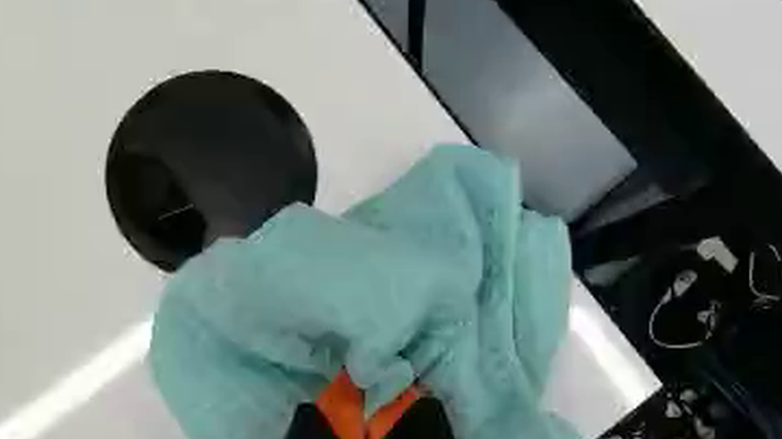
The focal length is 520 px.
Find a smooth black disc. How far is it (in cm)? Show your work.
Location: (174, 148)
Edges: (111, 203), (297, 113)
Size in pixels = √((297 - 111)² + (203 - 113)²) = 207 px
Physical size ≈ 8.7 cm
Depth = focal length · physical size / size in pixels = 520 · 8.7 / 207 = 21.9 cm
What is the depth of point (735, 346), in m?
0.80
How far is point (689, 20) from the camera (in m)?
0.22
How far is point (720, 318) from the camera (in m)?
0.80
